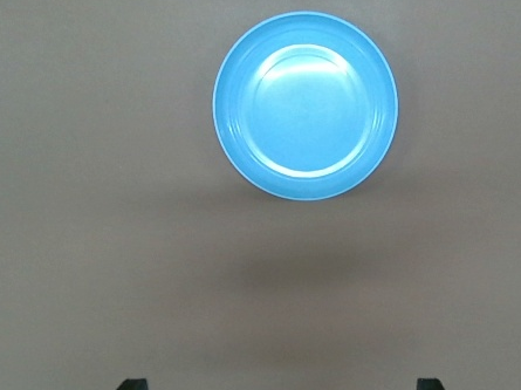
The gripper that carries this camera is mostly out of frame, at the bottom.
(1) From the fingertips, how far forward (along the gripper axis) is the blue plate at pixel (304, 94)? Use a full sentence.
Solution: In the pointing direction, the distance still to close between the jaws and the blue plate is 34.9 centimeters.
(2) For alignment with the blue plate, what lateral step should the arm take? Use a full sentence.
Solution: Measured left/right from the fingertips, the blue plate sits 0.1 centimeters to the right.
(3) Up or down, going by the wrist camera, to point the end effector at the blue plate? Use a full sentence.
Solution: Going by the hand-eye camera, the hand must shift toward the blue plate up.
